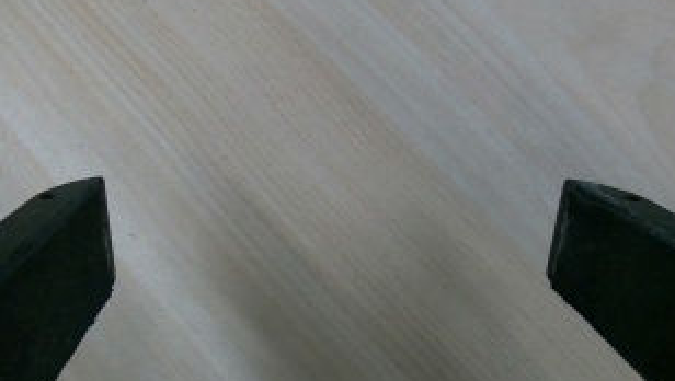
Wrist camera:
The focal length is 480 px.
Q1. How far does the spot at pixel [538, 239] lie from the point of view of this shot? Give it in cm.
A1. 13.3 centimetres.

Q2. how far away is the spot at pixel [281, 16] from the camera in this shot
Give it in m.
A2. 0.135 metres.

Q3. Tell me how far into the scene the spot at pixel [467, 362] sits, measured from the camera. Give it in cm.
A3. 13.0 centimetres.

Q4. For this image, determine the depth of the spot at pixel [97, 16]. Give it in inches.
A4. 5.2 inches.

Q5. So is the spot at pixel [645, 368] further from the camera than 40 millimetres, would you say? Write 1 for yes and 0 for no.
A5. 1

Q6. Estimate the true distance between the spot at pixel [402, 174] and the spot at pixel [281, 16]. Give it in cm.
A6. 5.7 centimetres.

